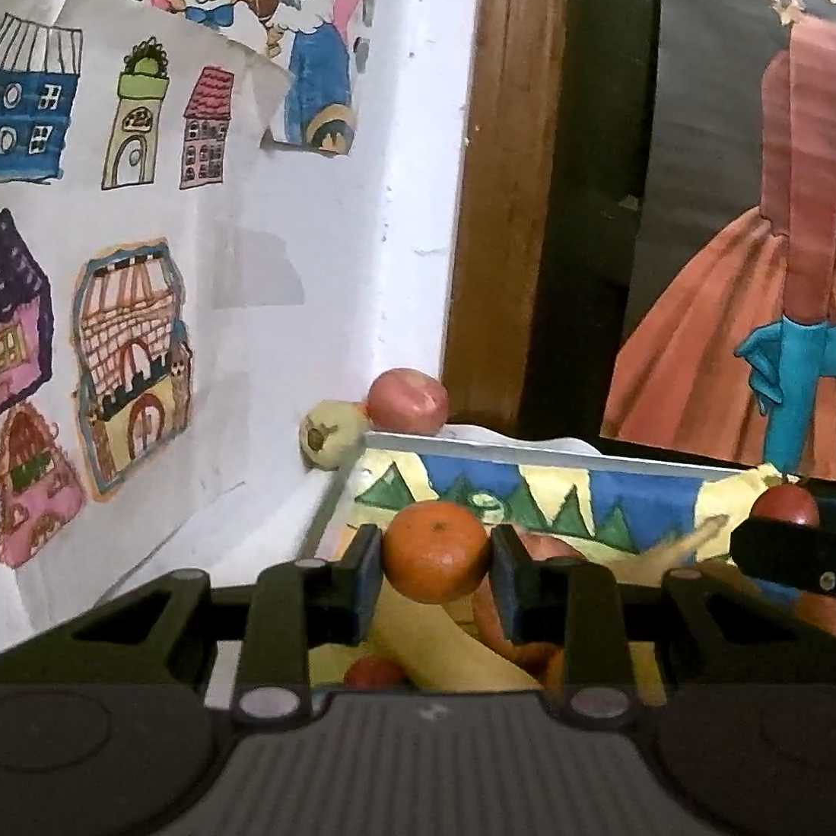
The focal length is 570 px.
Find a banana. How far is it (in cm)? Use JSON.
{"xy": [468, 651], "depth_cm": 22.8}
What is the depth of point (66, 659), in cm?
6.0
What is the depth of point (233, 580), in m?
0.29
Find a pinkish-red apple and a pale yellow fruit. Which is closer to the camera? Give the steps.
Pinkish-red apple: at (408, 400), depth ≈ 46.0 cm
Pale yellow fruit: at (328, 434), depth ≈ 40.3 cm
Comparison: 40.3 < 46.0
Closer to the camera: pale yellow fruit
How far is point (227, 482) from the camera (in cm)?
32.7
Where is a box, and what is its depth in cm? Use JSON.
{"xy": [552, 465], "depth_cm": 41.9}
